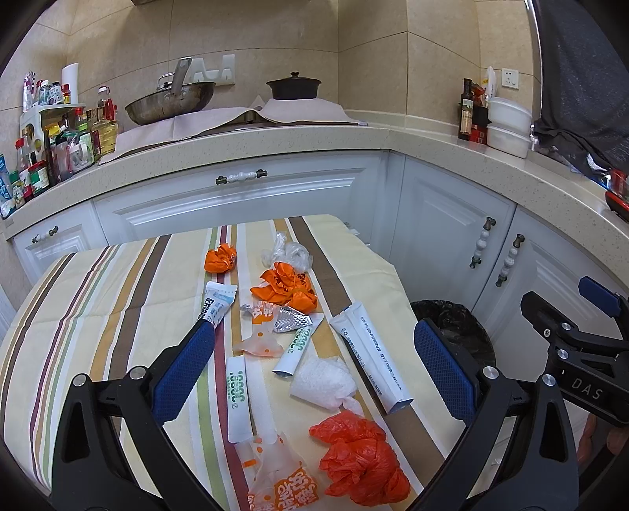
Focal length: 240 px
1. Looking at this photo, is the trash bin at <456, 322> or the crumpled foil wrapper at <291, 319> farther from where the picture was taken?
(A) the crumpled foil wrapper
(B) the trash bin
(B) the trash bin
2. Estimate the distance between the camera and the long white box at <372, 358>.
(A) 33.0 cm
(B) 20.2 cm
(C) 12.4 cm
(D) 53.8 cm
(B) 20.2 cm
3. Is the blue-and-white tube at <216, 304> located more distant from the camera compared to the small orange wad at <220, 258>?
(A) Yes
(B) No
(B) No
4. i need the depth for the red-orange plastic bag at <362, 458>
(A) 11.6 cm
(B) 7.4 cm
(A) 11.6 cm
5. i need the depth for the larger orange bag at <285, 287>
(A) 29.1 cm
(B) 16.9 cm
(A) 29.1 cm
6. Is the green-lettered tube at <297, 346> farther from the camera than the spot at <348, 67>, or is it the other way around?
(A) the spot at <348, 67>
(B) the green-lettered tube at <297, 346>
(A) the spot at <348, 67>
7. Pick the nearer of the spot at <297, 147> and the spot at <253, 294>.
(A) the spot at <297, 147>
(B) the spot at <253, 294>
(B) the spot at <253, 294>
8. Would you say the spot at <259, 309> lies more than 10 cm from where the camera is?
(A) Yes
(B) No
(A) Yes
